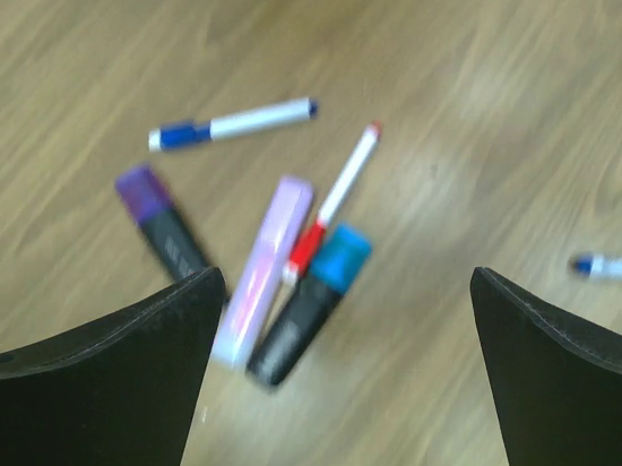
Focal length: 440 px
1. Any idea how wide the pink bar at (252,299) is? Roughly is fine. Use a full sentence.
The true width of the pink bar at (252,299) is 21 millimetres.
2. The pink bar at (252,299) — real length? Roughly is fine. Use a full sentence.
Based on the photo, the length of the pink bar at (252,299) is estimated at 119 millimetres.
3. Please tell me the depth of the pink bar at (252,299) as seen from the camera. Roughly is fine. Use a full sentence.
In this image, the depth of the pink bar at (252,299) is roughly 265 millimetres.
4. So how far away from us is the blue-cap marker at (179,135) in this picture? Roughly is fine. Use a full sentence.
The camera sees the blue-cap marker at (179,135) at a depth of 290 millimetres.
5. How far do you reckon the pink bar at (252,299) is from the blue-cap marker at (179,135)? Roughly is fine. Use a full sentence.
From the pink bar at (252,299) to the blue-cap marker at (179,135) it is 120 millimetres.
